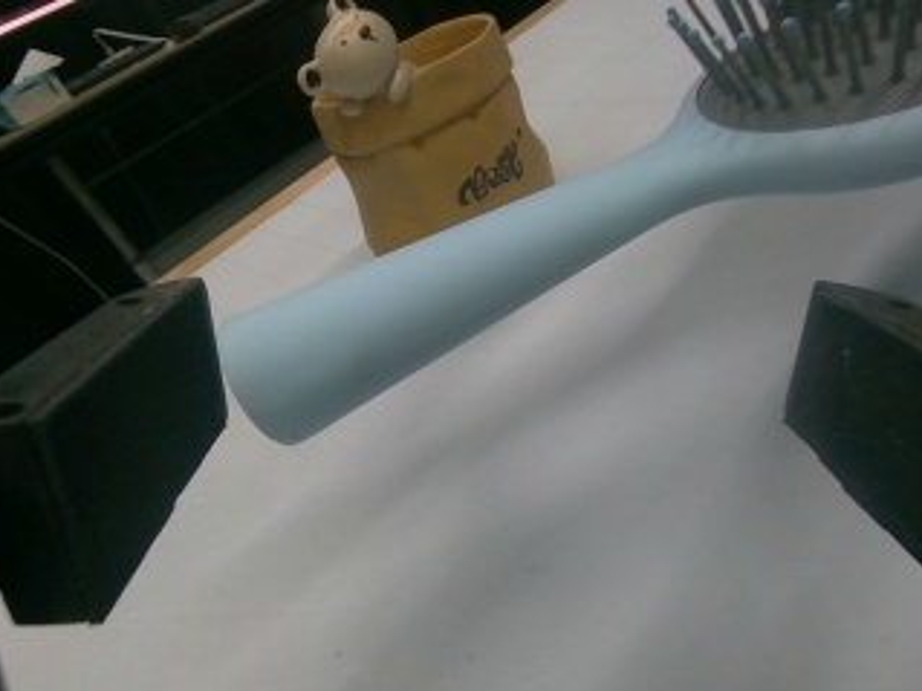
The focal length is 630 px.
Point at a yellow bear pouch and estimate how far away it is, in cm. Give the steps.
Pixel: (432, 131)
Edges: (324, 141), (514, 62)
Size in pixels = sqrt((514 - 324)^2 + (141 - 62)^2) = 206 px
Physical size: about 7.6 cm
Distance = focal length * physical size / size in pixels = 630 * 7.6 / 206 = 23.2 cm
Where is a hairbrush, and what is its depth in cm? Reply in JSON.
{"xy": [556, 247], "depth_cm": 12.1}
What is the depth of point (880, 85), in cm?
11.2
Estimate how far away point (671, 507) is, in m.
0.143
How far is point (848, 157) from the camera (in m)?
0.110
